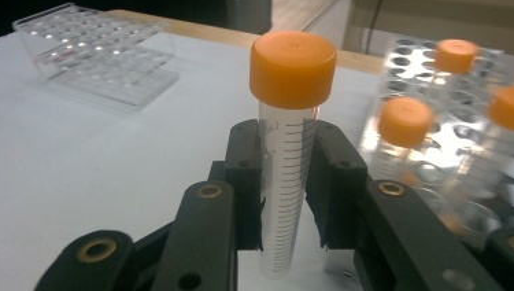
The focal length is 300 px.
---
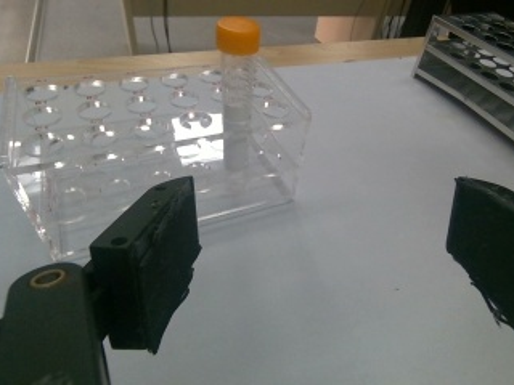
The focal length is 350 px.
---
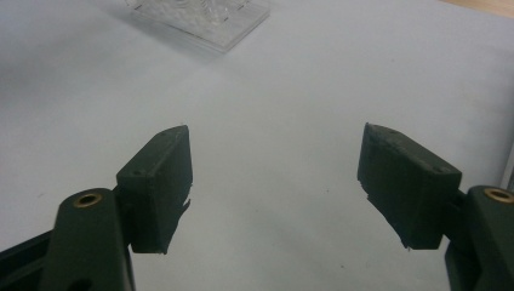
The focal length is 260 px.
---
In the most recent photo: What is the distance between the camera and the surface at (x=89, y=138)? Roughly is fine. Depth: 0.22 metres.
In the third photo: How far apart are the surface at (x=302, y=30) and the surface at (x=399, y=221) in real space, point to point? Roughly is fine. Somewhere around 0.25 metres.
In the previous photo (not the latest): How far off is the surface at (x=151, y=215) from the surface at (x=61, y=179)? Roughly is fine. It comes to 0.13 metres.
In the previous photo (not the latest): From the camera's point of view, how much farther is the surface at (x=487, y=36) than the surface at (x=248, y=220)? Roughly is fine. Looks like 0.10 metres.
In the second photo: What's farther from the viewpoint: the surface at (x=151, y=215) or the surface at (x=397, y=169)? The surface at (x=397, y=169), it's more distant.
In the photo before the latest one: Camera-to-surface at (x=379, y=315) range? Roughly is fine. Maybe 0.20 metres.
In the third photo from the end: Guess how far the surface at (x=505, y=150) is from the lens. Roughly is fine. Its depth is about 0.14 metres.
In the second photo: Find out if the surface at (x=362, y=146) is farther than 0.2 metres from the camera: Yes
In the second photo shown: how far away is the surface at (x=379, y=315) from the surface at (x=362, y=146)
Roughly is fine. Just about 0.16 metres.
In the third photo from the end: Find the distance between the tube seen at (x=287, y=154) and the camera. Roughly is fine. Maybe 0.08 metres.
